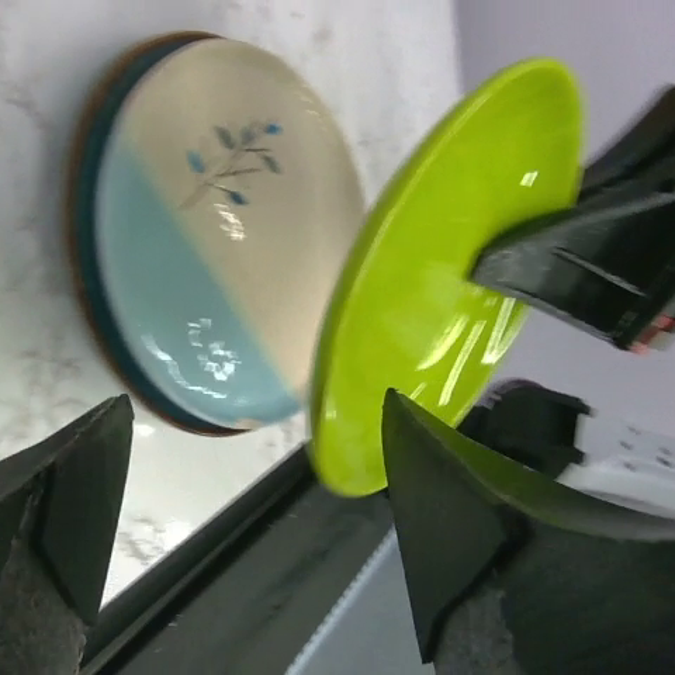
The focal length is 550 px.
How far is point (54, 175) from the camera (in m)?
0.261
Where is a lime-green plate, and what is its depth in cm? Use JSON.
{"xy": [414, 329], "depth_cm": 20.7}
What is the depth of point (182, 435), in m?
0.330
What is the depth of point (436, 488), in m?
0.098
